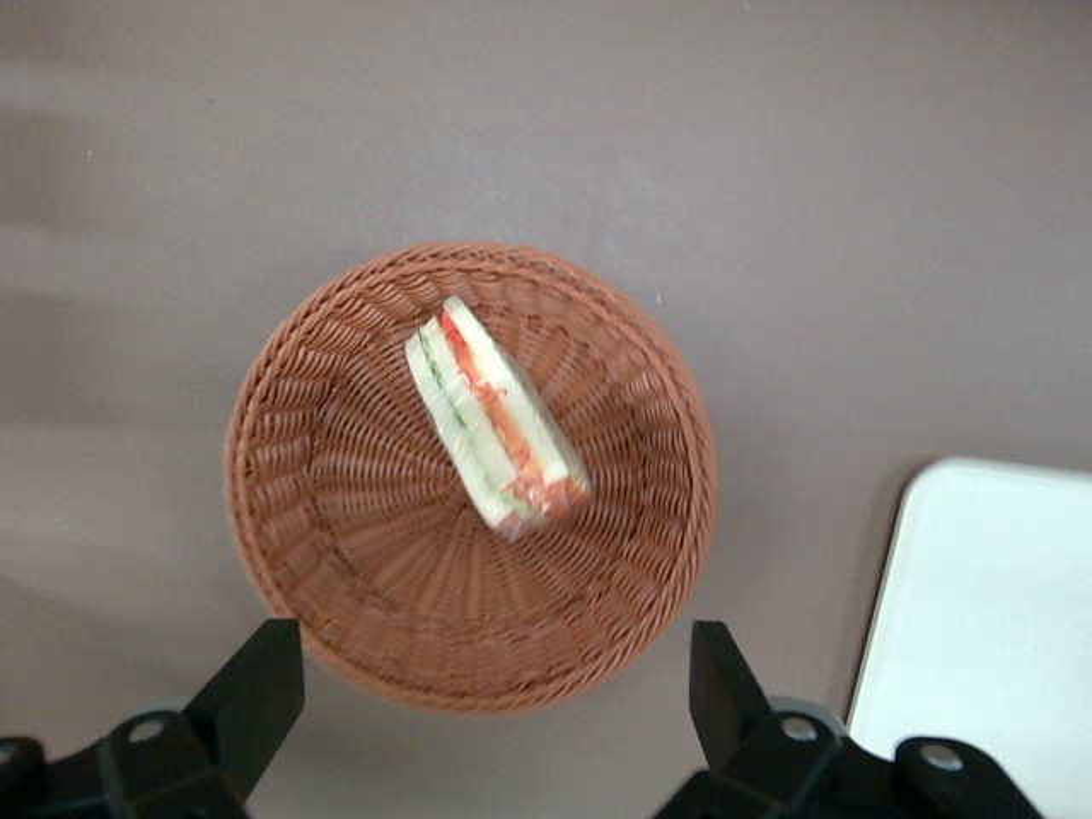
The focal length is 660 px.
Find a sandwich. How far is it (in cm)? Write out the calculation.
Pixel: (495, 435)
Edge pixels: (444, 446), (530, 389)
Apparent span = √((530 - 444)² + (446 - 389)²) = 103 px
True span ≈ 5.4 cm
Distance = focal length × true span / apparent span = 660 × 5.4 / 103 = 34.6 cm
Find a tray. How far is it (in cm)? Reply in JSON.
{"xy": [999, 632], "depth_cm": 47.1}
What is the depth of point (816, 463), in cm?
45.0
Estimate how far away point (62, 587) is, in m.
0.455
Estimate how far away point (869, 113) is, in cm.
41.1
